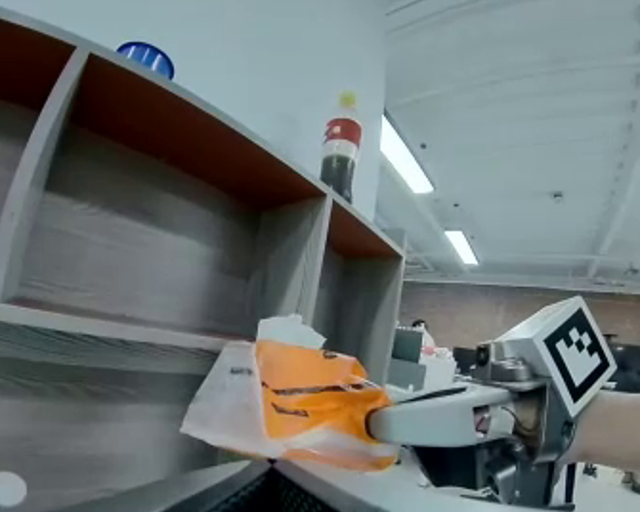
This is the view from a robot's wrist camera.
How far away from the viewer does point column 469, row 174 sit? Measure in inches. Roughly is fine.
114
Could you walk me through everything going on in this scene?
A gripper with a black-and-white square marker on it is holding an orange and white package in front of a grey wooden shelf unit. A bottle of dark drink with a yellow cap and a blue object sit on top of the shelves. Behind them is a room with a white ceiling and bright rectangular lights.
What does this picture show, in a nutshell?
A gripper is holding an orange and white package beside a grey shelf unit in an indoor room.
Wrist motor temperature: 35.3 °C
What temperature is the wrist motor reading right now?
The wrist motor is reading 35.3 °C.
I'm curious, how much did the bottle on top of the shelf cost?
Can't tell from the photo.
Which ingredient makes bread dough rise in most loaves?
Yeast.
